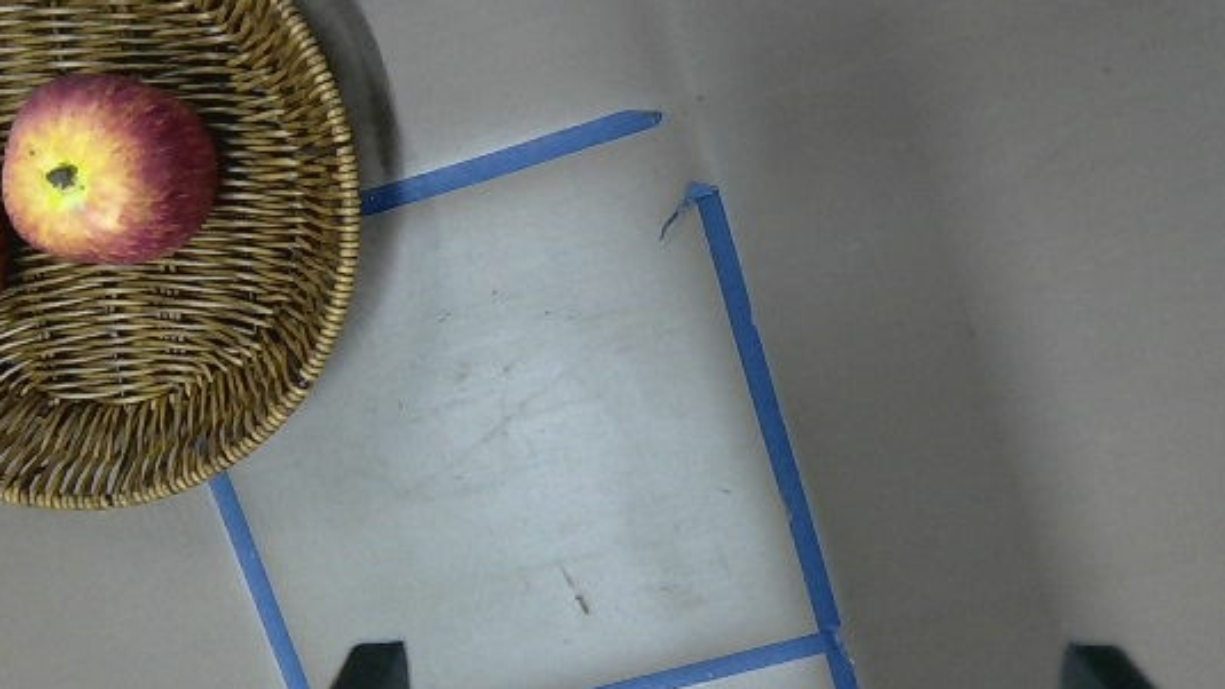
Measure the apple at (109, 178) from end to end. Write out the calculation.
Real span ≈ 6.6 cm
Endpoints: (109, 76), (109, 262)
Apparent span = 262 - 76 = 186 px
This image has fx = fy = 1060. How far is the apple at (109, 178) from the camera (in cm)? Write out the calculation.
Depth = focal length * real span / apparent span = 1060 * 6.6 / 186 = 37.6 cm
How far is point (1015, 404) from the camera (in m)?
0.434
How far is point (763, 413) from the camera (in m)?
0.441
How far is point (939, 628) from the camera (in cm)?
45.4
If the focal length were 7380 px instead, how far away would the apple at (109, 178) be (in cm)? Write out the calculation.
Depth = focal length * real span / apparent span = 7380 * 6.6 / 186 = 261.9 cm
